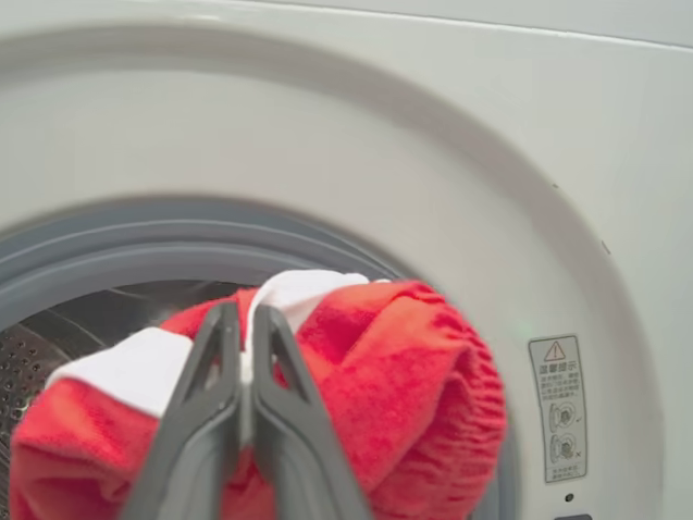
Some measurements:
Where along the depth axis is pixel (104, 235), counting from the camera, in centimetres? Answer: 18.7 centimetres
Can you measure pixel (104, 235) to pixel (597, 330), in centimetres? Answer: 22.3 centimetres
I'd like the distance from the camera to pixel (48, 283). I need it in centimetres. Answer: 18.4 centimetres
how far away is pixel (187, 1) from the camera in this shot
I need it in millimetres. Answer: 172 millimetres
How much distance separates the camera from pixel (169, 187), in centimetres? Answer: 19.1 centimetres
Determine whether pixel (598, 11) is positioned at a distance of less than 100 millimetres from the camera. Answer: nope
